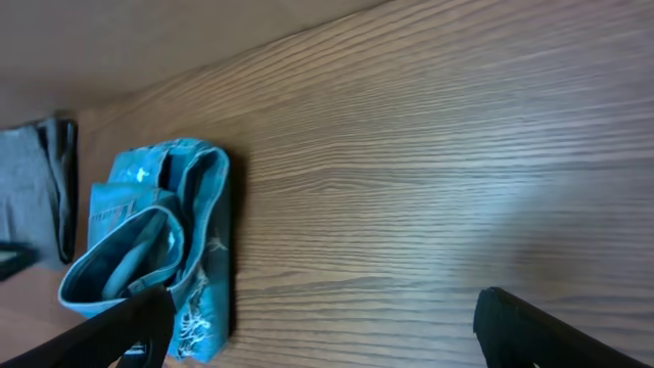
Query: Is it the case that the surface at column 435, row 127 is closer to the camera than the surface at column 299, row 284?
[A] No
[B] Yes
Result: [B]
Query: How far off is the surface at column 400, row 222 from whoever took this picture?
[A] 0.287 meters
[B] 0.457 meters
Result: [A]
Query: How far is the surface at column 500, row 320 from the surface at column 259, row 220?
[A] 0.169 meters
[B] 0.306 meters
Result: [B]
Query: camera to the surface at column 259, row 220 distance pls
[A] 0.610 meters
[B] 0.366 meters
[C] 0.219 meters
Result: [B]
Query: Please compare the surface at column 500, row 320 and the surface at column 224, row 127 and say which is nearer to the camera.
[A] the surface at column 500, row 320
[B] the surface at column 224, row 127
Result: [A]
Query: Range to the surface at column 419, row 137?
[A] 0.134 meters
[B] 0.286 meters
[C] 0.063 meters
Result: [B]
